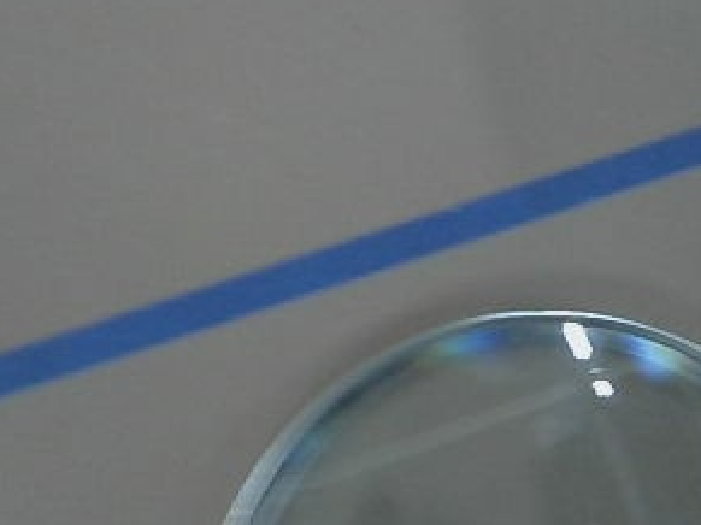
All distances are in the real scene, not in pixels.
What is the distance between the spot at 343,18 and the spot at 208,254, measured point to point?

Straight line: 80 millimeters.

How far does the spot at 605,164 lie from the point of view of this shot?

About 334 millimeters from the camera.

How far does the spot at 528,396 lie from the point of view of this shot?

It's roughly 328 millimeters from the lens.

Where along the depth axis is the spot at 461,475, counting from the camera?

327 millimeters.

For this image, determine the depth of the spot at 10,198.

I'd estimate 322 millimeters.

